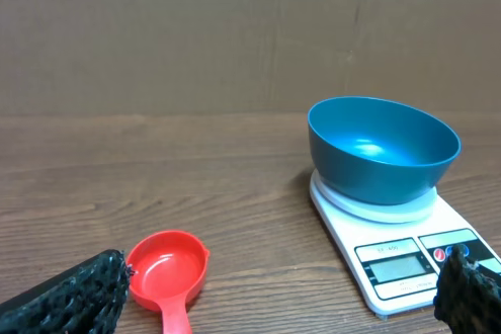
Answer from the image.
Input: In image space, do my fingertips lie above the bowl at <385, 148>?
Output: No.
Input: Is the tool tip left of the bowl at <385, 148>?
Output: yes
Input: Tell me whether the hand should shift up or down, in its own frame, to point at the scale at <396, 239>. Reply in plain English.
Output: It's down in the gripper's frame.
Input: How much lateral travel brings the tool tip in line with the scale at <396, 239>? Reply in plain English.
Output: Roughly 10.7 cm to the right for the scale.
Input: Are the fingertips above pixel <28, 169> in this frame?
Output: No.
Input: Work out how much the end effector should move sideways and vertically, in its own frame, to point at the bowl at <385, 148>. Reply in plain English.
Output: Move the gripper 12.9 cm to the right and 11.5 cm down.
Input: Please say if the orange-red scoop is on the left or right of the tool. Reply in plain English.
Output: Hmm, left.
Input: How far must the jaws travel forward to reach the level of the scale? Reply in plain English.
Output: About 18.3 cm along the axis.
